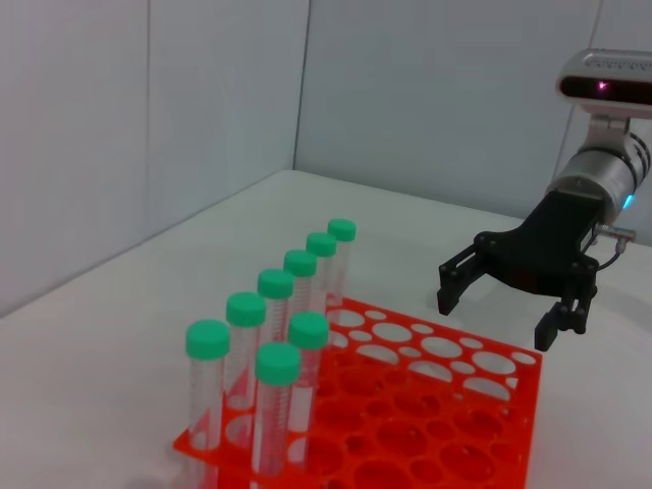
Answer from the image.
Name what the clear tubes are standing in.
A red rack with round holes.
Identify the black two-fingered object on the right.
It is a robot gripper on the end of a robot arm.
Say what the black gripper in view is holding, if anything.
The black gripper isn't holding anything.
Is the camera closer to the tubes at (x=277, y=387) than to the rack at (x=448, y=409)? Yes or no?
Yes
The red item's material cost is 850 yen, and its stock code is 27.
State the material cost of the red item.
The red item's material cost is 850 yen.
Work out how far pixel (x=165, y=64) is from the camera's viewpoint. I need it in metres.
0.604 m
